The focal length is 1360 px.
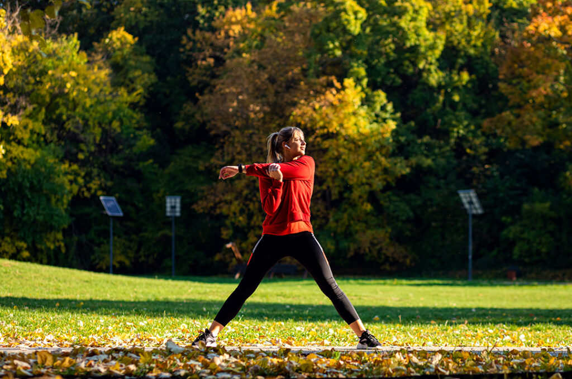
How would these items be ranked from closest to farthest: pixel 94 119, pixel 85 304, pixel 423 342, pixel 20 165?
pixel 423 342 → pixel 85 304 → pixel 20 165 → pixel 94 119

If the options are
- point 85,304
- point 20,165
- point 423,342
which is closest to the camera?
point 423,342

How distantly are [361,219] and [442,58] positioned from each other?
887 cm

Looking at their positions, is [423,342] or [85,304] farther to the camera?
[85,304]

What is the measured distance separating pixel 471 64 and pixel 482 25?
9.02 feet

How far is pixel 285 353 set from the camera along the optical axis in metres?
10.0

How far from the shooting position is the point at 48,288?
95.9 feet

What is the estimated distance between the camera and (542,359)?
10.0m

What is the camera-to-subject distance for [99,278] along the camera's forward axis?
3512 centimetres

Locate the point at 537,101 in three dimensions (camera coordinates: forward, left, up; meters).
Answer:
(50.50, -9.33, 3.25)

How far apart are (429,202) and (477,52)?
6920 mm

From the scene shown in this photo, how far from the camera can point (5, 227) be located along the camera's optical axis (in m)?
52.1

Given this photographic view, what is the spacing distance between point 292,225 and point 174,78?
55253mm

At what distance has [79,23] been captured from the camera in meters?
65.4

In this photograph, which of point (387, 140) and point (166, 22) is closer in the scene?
point (387, 140)

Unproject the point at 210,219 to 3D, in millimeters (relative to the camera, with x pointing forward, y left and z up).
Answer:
(62750, 3460, -1389)

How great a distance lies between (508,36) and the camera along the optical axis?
204ft

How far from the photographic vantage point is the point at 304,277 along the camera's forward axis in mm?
54969

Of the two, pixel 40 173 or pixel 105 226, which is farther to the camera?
pixel 105 226

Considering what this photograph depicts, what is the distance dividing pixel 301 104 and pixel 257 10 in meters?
10.2

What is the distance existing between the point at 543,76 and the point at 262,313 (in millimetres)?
29441

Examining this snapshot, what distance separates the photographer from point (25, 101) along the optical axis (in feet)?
168

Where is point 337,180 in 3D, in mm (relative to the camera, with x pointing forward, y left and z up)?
(54750, -2076, 359)
